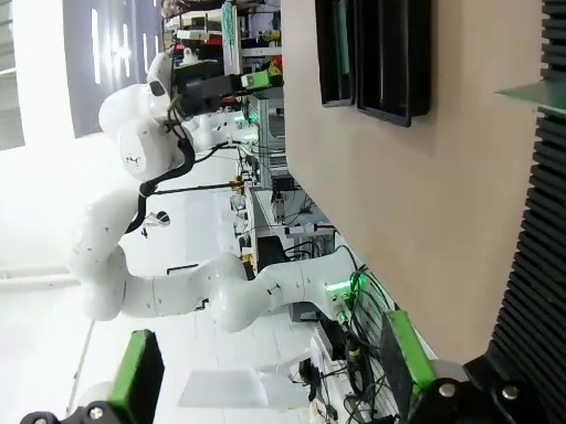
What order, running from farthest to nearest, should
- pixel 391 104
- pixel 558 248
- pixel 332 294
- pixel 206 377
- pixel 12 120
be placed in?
pixel 12 120
pixel 206 377
pixel 332 294
pixel 391 104
pixel 558 248

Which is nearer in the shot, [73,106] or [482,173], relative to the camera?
[482,173]

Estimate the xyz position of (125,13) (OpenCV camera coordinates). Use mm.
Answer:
(-2580, -3264, 5668)

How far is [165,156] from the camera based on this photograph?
676 millimetres

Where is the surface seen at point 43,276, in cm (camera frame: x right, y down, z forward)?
(-292.5, 76.5, 424.4)

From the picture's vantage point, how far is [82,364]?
3.227m

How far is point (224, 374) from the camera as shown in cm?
143.6

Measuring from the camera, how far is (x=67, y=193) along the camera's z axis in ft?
13.199

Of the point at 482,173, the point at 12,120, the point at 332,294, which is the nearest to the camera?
the point at 482,173

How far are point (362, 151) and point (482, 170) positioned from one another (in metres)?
0.273

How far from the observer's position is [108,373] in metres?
3.174

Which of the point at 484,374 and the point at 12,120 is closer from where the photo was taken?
the point at 484,374

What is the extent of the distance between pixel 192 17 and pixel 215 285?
3123 millimetres

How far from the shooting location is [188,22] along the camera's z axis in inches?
133.83

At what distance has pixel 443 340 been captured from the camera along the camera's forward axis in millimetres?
386

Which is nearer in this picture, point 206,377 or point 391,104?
point 391,104

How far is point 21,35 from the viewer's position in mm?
3274

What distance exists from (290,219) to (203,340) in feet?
4.810

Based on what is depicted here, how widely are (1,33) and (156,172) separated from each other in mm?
4197

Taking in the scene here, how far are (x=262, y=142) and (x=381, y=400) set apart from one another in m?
1.907

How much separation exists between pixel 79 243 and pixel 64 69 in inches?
143.51

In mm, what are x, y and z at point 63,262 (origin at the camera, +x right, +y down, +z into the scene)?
(-2630, 583, 4279)

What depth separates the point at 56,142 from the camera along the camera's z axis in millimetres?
3809
